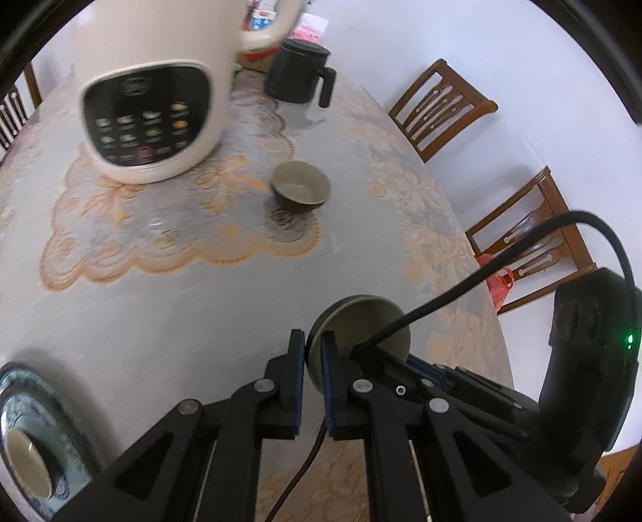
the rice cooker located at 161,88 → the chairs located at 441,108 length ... 109 cm
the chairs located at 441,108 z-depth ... 75 cm
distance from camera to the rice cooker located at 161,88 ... 11 cm
